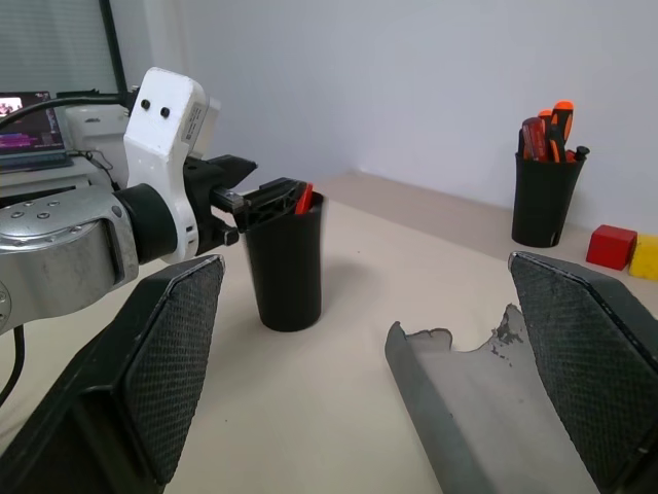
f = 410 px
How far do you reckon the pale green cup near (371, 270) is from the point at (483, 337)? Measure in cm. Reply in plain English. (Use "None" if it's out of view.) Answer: None
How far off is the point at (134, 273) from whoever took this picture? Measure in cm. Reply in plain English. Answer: Around 22.8 cm.
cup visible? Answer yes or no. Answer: yes
